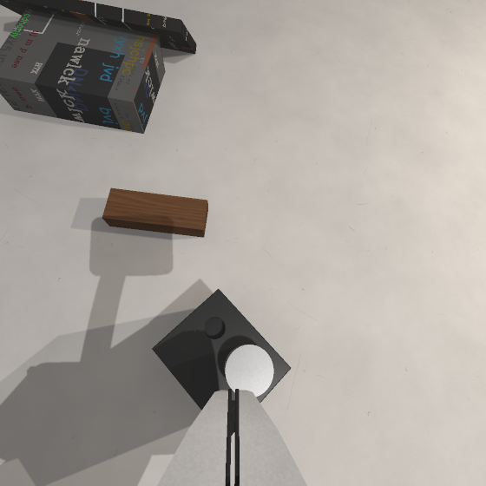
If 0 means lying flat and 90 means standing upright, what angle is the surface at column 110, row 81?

0 deg.

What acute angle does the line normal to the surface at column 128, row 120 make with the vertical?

90 deg.

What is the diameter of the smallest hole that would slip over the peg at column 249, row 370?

2.4 centimetres.

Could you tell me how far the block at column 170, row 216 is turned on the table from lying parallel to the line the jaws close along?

5 deg.

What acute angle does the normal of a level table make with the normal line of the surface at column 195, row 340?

0 deg.

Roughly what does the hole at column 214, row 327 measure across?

1.2 centimetres.

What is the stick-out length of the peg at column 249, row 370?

1.7 centimetres.

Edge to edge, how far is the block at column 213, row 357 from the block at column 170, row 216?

5.9 centimetres.

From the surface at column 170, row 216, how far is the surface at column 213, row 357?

12.3 centimetres.

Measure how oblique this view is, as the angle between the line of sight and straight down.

21 deg.

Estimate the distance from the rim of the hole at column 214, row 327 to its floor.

0.8 centimetres.

